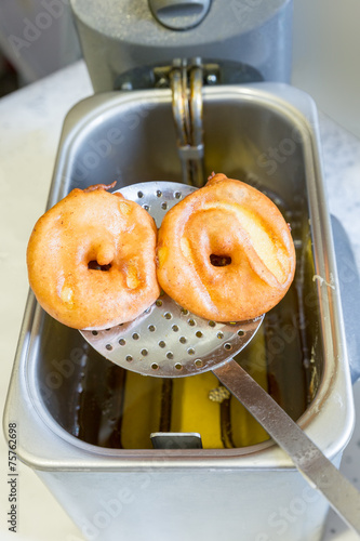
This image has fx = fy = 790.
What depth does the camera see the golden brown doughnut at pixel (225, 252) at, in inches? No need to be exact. 18 inches
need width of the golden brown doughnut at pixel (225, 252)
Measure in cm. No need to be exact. 8 centimeters
